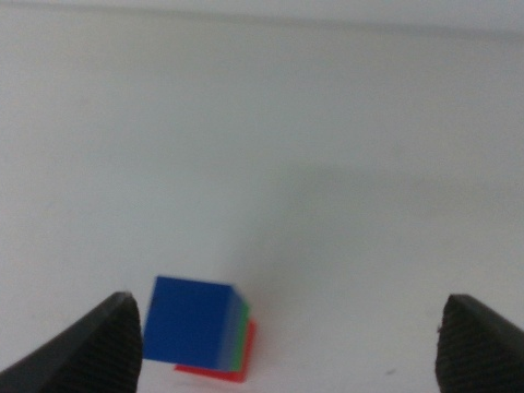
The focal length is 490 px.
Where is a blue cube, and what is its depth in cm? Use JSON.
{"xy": [195, 309], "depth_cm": 31.1}
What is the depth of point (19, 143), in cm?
53.5
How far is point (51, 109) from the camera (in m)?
0.549
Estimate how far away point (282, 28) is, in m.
0.568
